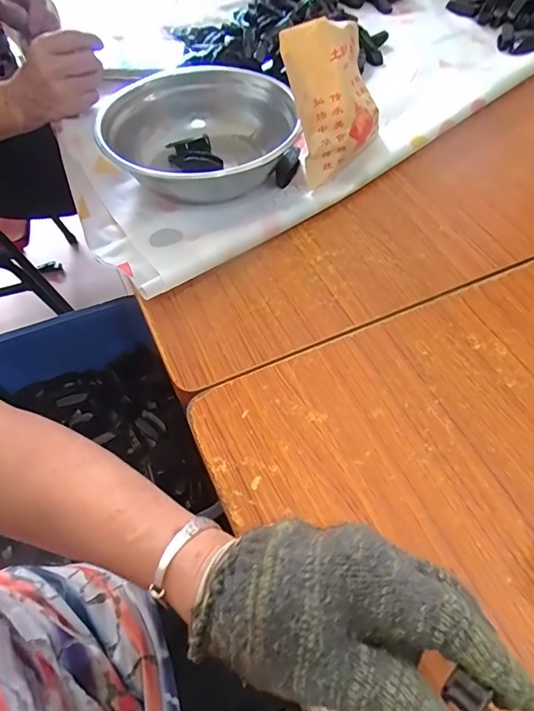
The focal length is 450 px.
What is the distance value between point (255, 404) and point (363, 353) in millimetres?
101

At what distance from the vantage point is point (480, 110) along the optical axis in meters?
0.559

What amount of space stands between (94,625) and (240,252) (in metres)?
0.350

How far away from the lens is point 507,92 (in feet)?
1.908

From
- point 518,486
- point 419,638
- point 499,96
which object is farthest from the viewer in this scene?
point 499,96

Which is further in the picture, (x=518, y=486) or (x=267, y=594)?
(x=518, y=486)

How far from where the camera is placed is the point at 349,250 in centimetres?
44.5

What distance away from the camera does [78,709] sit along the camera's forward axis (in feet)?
1.073

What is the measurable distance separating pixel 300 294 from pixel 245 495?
0.613 feet

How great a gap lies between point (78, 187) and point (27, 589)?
39.8 centimetres

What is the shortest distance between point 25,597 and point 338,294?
37.3 centimetres

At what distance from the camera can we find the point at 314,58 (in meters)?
0.406

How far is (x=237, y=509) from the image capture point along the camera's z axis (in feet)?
1.017

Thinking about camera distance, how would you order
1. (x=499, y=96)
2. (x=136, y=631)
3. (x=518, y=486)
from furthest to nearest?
1. (x=499, y=96)
2. (x=136, y=631)
3. (x=518, y=486)

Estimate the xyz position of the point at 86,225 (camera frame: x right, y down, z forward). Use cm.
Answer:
(-18.7, -13.5, 47.2)

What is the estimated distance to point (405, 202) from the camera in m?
0.477

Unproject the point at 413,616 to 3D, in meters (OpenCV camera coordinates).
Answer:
(0.065, 0.116, 0.203)

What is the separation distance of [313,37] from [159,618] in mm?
518

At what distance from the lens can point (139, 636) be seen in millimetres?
376

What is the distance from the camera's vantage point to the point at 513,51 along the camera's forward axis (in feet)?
2.078

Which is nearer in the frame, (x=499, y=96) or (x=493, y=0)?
(x=499, y=96)

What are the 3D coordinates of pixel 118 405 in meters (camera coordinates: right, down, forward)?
(-0.265, 0.090, 0.807)

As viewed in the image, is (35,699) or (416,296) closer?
(35,699)
